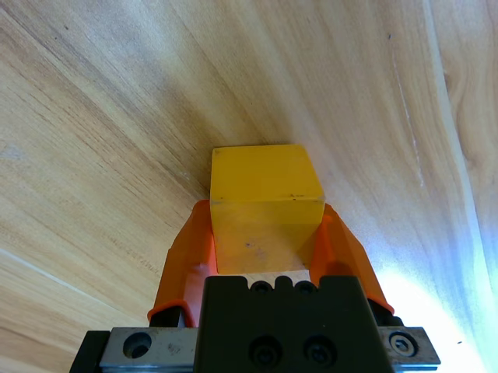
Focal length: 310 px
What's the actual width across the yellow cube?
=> 4 cm
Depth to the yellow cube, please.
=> 11 cm
